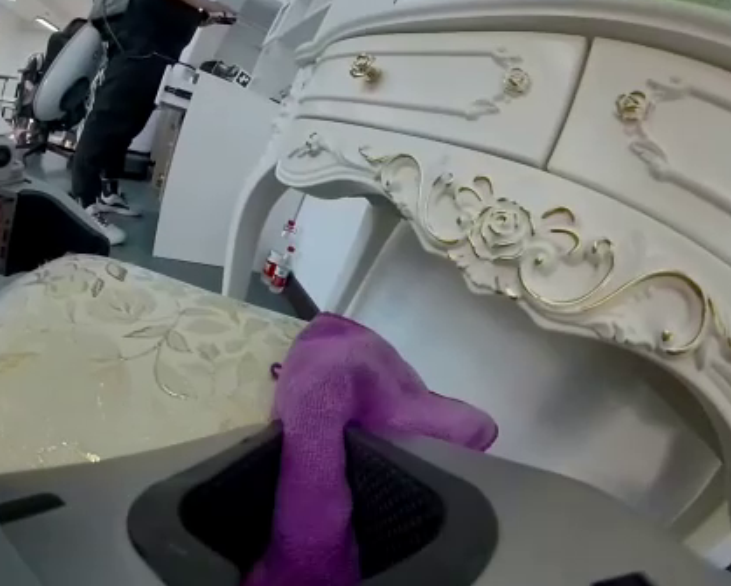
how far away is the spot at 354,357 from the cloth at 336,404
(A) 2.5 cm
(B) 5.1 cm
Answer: A
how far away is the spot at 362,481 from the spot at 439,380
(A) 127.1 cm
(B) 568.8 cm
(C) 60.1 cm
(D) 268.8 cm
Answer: C
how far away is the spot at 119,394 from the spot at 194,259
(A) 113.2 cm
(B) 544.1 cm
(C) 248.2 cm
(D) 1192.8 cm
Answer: A
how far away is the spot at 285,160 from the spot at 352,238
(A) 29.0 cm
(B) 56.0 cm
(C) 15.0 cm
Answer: B
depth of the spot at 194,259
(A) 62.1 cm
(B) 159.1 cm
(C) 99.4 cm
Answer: C
